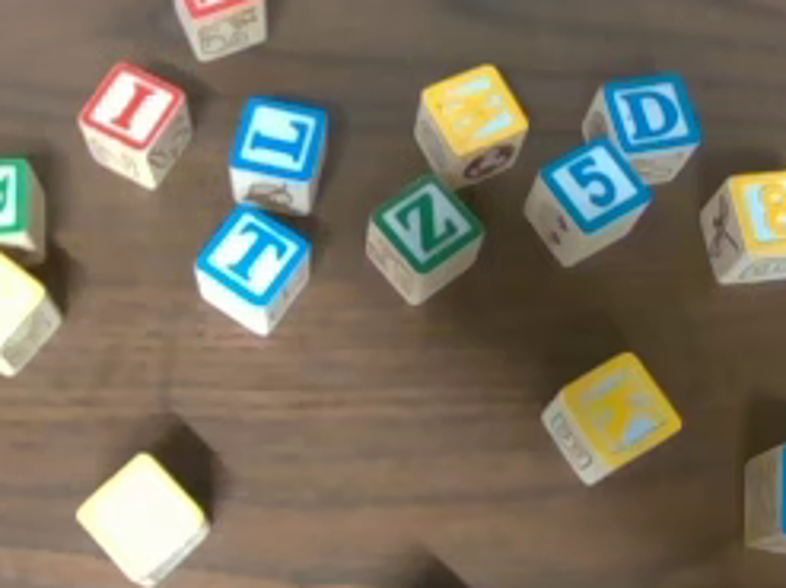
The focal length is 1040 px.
Do you think the yellow block at (141, 516) is too wide for the gripper fingers if they open to 6 centimeters? (yes/no)
=> no
Does the yellow block at (141, 516) need to be pushed right or left to be horizontally centred in the photo?
=> right
